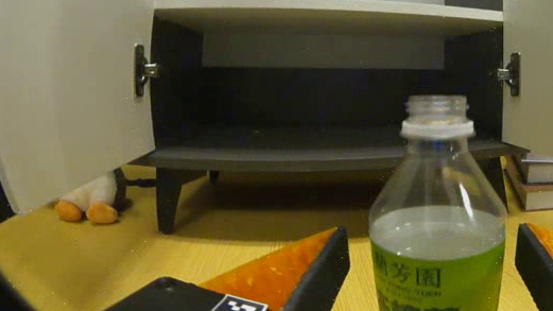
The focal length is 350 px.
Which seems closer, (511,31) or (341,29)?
(511,31)

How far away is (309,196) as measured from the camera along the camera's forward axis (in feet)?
1.85

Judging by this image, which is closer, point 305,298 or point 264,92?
point 305,298

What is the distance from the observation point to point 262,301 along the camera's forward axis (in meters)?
0.11

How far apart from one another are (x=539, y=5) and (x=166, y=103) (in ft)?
1.58

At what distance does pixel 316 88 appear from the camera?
23.86 inches

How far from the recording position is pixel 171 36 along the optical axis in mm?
433

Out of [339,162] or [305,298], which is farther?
[339,162]

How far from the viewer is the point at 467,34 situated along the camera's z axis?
431 millimetres

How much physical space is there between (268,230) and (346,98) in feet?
1.03

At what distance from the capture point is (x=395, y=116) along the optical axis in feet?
2.02

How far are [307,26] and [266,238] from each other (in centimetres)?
33.6

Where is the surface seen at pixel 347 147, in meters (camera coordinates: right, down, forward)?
(0.096, -0.013, 0.452)

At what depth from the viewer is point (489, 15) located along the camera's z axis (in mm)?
317

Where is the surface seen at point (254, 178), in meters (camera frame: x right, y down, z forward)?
(-0.045, 0.051, 0.655)

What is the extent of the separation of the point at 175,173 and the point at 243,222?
0.426 ft

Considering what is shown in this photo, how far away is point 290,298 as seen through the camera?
0.11m

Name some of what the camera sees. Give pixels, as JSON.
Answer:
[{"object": "bottle", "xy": [437, 248]}]
